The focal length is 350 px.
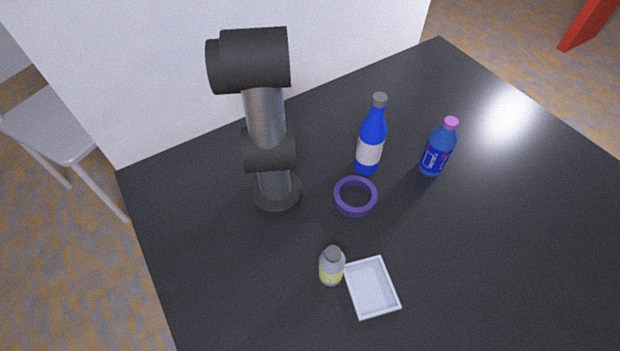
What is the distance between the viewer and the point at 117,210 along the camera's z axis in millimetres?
1484

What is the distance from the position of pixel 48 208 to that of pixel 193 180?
1205 millimetres

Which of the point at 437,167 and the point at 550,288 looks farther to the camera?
the point at 437,167

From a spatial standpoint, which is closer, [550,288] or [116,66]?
[550,288]

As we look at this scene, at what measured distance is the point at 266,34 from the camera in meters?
0.510

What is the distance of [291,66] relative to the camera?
1071 mm

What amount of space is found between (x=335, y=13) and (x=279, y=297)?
802 mm

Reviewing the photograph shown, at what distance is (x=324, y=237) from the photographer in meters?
0.771

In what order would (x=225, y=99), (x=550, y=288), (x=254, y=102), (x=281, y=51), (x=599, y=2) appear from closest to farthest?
(x=281, y=51) → (x=254, y=102) → (x=550, y=288) → (x=225, y=99) → (x=599, y=2)

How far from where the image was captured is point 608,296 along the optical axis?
693 mm

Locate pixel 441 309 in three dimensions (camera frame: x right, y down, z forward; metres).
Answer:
(0.258, 0.264, 0.681)

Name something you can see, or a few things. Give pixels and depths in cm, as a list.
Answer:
- bottle [439,147]: 77.9 cm

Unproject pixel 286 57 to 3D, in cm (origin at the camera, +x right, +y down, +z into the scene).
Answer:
(-3.4, -17.3, 50.8)

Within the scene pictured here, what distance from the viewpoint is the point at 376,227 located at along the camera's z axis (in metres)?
0.785

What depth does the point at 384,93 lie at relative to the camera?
70.2 centimetres

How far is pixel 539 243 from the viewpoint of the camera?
2.492 ft

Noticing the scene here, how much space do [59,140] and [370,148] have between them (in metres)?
1.142

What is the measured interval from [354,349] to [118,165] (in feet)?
2.611
